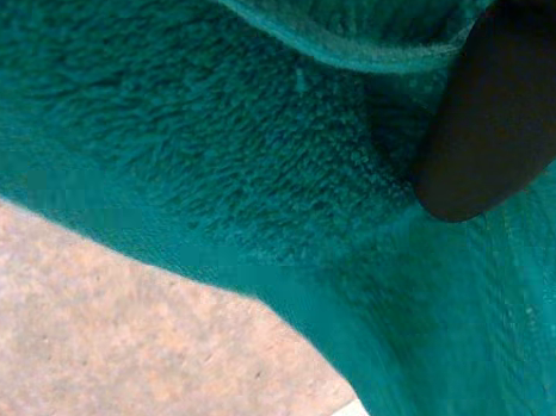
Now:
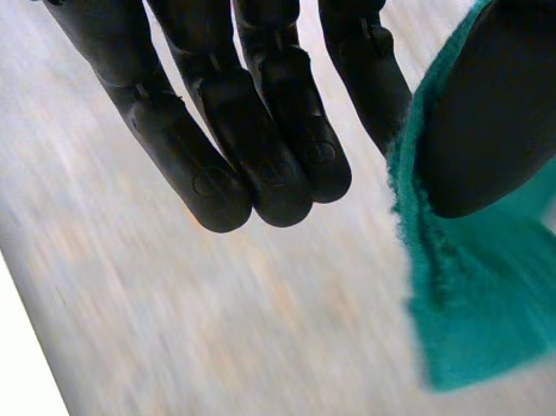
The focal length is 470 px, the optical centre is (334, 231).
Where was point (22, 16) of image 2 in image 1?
out of view
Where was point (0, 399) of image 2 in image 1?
out of view
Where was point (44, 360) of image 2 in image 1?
out of view
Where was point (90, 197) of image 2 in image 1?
out of view
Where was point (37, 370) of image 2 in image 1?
out of view
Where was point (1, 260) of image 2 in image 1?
out of view
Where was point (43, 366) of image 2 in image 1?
out of view
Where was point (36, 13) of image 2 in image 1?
out of view
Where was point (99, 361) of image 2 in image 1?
out of view
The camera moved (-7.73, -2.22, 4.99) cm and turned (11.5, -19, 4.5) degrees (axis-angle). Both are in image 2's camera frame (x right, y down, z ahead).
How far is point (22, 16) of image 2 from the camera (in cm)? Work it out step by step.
Same point in image 1: out of view, so can't triangulate
Depth ≈ 61.9 cm
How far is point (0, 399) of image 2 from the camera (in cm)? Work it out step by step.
Same point in image 1: out of view, so can't triangulate
Depth ≈ 51.8 cm
